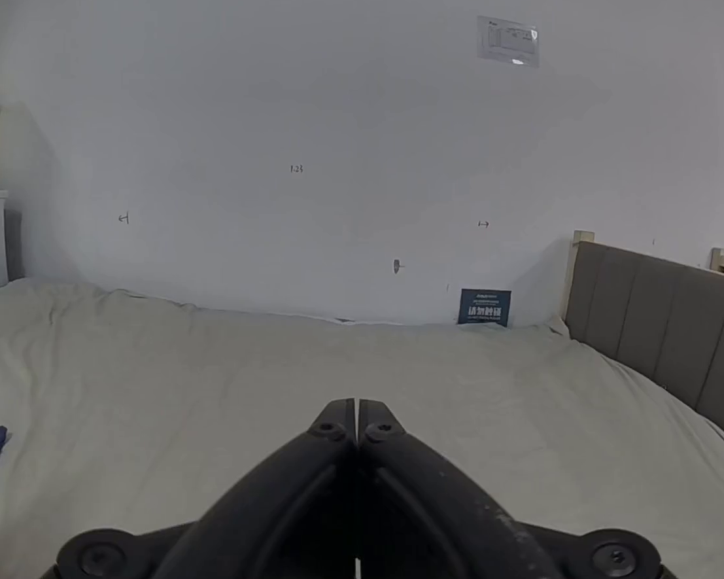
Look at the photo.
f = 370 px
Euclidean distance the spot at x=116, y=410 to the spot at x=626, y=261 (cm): 116
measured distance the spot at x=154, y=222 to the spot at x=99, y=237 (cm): 26
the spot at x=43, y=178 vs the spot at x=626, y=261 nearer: spot at x=626, y=261
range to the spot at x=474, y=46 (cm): 100
